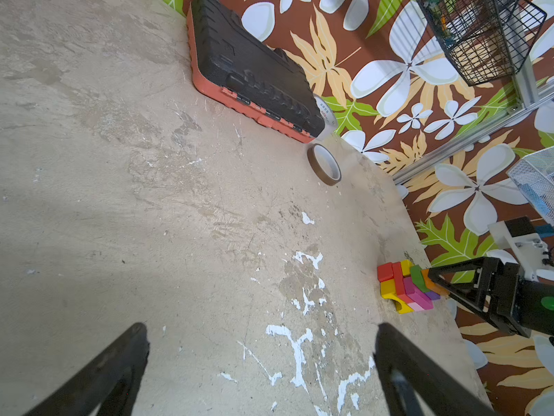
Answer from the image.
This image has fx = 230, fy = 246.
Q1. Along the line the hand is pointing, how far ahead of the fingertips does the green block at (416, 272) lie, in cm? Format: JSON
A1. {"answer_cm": 24.2}

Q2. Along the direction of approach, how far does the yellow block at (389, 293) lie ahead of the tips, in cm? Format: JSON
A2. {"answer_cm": 24.3}

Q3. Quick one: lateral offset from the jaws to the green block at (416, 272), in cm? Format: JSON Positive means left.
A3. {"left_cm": -26.7}

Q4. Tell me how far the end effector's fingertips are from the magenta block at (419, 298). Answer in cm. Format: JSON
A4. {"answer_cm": 40.8}

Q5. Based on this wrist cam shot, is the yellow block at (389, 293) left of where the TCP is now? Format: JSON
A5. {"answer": false}

